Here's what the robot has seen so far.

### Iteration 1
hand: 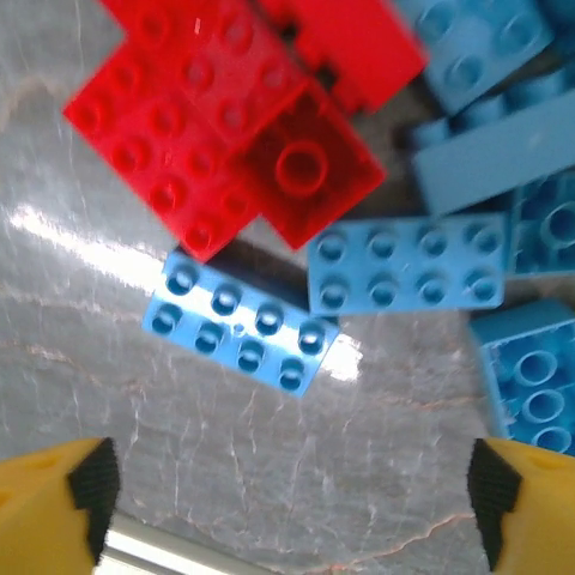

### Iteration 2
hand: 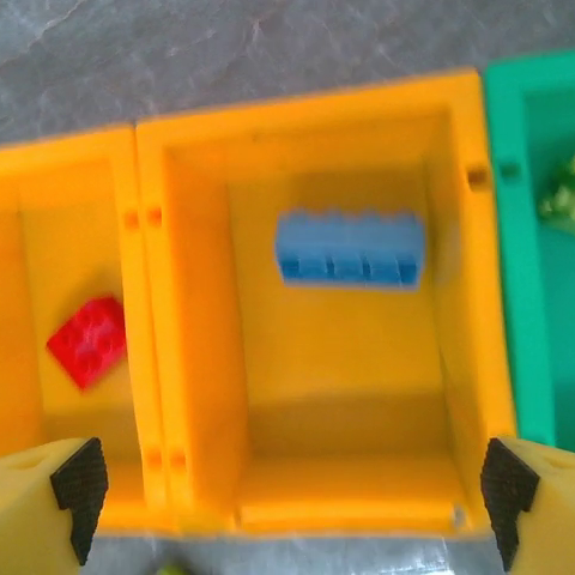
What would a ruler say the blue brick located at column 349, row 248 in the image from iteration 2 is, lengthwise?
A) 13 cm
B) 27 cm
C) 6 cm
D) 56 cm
C)
